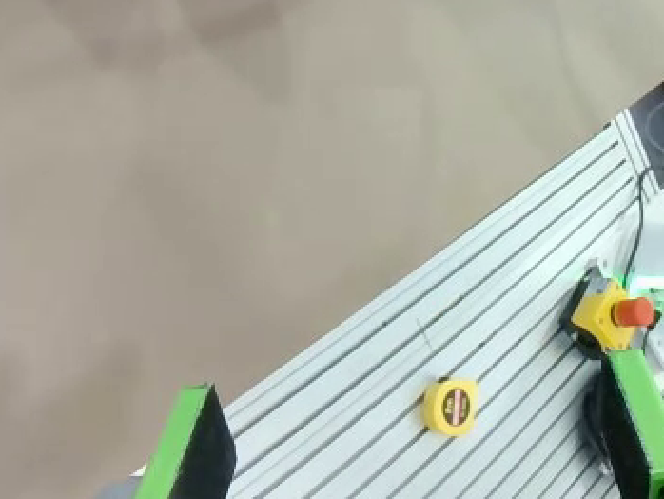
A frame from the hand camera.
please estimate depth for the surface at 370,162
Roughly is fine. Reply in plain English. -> Measured from the camera, the surface at 370,162 is 21 in away.
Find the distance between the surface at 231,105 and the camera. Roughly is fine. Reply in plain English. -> In camera coordinates, the surface at 231,105 has a depth of 18 in.
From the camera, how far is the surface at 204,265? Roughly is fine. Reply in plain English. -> The surface at 204,265 is at a depth of 18 in.
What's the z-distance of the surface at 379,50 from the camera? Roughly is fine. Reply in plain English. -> The image puts the surface at 379,50 at a depth of 21 in.
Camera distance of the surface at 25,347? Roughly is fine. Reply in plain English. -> The depth of the surface at 25,347 is 15 in.
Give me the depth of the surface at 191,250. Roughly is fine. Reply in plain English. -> The surface at 191,250 lies at roughly 17 in from the camera.
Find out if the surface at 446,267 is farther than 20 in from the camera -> yes
